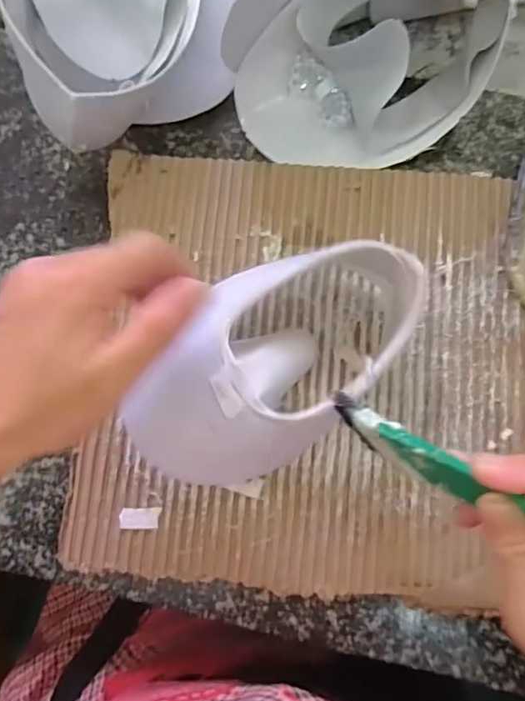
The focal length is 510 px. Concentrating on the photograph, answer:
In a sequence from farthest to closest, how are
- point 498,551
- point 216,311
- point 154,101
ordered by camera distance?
point 154,101, point 216,311, point 498,551

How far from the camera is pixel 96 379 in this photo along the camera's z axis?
188 millimetres

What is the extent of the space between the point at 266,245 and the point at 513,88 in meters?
0.231

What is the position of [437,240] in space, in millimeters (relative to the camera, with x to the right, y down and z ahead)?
(116, -72, 335)

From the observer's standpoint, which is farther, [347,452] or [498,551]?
[347,452]

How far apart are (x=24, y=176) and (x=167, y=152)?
104 millimetres

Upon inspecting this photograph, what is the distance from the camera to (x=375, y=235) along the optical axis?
338 millimetres

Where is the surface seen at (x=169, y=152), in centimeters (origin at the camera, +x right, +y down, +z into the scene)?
(-6.6, -14.0, 36.7)

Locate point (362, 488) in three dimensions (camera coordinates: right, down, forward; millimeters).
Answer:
(62, 85, 310)

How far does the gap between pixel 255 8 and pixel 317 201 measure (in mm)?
117

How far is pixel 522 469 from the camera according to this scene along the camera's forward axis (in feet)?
0.606

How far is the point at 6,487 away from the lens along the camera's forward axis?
0.331 m

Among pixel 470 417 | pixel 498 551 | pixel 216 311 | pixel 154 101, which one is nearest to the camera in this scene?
pixel 498 551

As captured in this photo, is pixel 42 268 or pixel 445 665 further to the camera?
pixel 445 665

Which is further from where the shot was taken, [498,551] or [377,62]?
[377,62]

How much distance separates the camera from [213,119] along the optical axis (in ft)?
1.220

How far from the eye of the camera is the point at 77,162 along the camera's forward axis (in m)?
0.370

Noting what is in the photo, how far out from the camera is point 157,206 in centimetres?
35.3

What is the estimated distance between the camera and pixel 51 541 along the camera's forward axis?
32.3 centimetres

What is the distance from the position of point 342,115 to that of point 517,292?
0.164 metres

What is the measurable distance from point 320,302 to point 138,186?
0.150 m

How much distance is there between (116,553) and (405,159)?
318 mm

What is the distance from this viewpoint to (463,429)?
0.312 m
